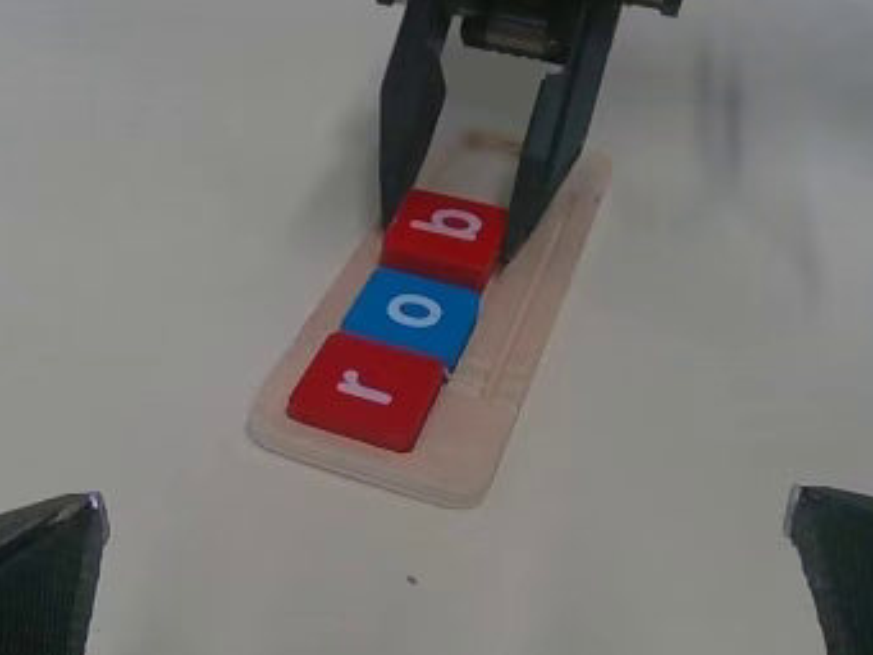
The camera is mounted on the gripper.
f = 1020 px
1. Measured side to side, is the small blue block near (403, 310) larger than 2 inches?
Nope
